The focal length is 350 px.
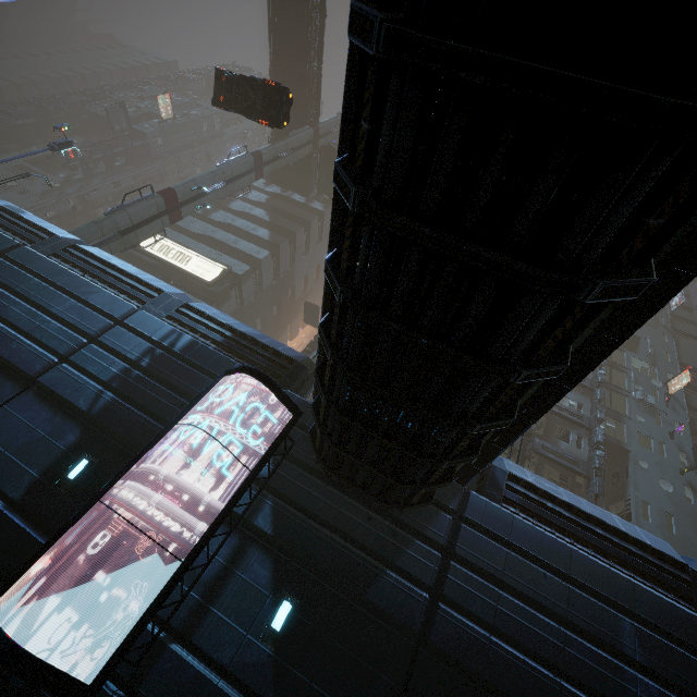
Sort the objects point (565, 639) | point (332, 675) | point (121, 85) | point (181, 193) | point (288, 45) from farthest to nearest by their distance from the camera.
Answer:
point (121, 85)
point (288, 45)
point (181, 193)
point (565, 639)
point (332, 675)

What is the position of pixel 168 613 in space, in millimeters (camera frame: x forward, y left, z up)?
(7137, 3691, -5431)

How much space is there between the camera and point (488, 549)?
854 centimetres

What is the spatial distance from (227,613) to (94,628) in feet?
7.95

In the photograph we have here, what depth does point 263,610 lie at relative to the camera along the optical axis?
7371mm

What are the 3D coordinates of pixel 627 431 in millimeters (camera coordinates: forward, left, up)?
(27203, -21805, -6503)

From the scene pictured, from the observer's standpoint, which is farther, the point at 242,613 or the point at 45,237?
the point at 45,237

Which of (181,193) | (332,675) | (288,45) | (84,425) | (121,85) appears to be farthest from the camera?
(121,85)

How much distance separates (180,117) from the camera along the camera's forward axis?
173 feet

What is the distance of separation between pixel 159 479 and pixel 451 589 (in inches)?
294

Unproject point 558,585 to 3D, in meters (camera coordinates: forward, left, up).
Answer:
(8.23, -4.95, -5.60)

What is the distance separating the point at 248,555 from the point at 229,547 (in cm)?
50

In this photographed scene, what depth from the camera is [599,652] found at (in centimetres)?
750

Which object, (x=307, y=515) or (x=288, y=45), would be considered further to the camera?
(x=288, y=45)

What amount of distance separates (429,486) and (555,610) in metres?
4.41

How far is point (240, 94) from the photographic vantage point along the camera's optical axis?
16703mm

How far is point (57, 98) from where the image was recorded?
52312 mm

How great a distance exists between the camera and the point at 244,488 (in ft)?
27.2

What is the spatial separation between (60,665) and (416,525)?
7429 millimetres

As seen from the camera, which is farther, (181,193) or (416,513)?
(181,193)

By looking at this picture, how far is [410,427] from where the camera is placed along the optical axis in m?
5.77

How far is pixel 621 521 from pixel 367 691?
872cm

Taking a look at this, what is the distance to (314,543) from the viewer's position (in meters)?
8.12
